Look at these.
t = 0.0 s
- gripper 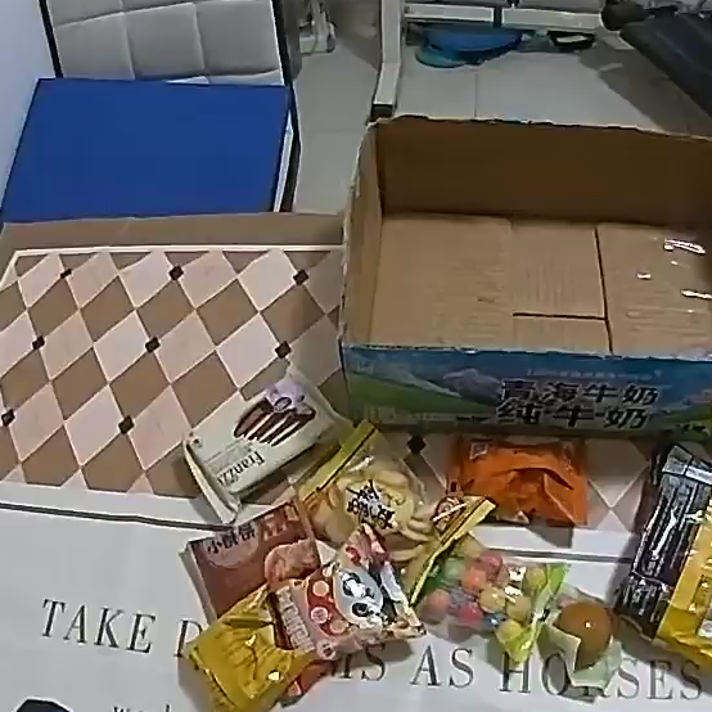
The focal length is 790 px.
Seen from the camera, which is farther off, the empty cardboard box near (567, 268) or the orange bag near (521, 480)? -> the empty cardboard box
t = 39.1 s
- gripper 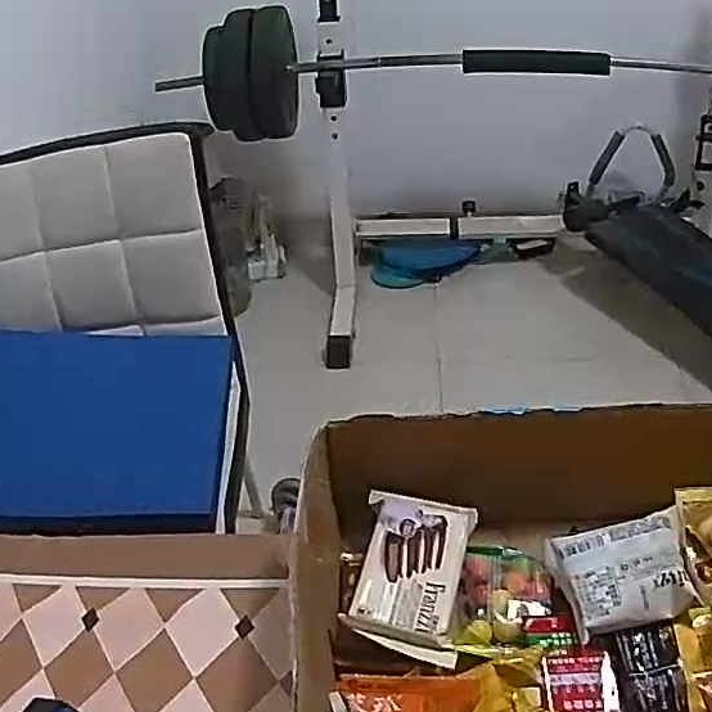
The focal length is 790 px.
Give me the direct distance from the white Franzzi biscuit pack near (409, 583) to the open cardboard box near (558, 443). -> 14.0 cm
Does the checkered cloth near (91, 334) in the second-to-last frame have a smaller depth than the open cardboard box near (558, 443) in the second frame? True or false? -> false
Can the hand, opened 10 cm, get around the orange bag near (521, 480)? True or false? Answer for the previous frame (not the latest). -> true
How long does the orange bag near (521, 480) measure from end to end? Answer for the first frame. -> 10.0 cm
